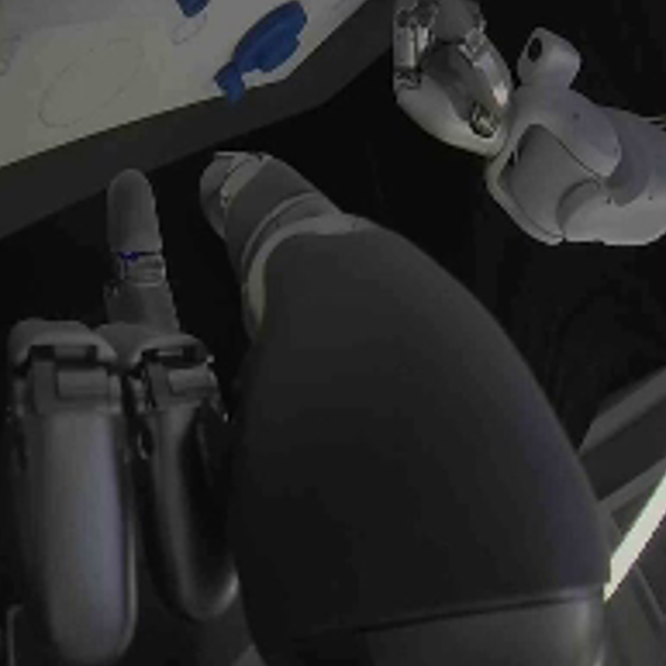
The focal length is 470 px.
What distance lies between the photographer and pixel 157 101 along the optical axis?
0.288 metres

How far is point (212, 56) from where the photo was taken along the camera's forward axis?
0.286m

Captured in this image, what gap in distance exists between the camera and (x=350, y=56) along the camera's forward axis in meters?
0.614

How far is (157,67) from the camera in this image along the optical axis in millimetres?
241

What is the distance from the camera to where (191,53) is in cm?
25.6

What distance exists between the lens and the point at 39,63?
0.154 m

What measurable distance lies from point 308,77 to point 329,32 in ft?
0.414

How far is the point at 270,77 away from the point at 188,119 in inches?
4.15

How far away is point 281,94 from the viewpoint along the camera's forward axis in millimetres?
547

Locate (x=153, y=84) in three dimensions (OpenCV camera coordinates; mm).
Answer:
(-110, -126, 258)

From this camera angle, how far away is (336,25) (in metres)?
0.426

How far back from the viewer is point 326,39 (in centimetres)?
45.9

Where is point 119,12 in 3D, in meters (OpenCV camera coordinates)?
(-0.078, -0.098, 0.144)

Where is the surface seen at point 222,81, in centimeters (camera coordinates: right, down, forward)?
(-7.9, -15.2, 31.9)
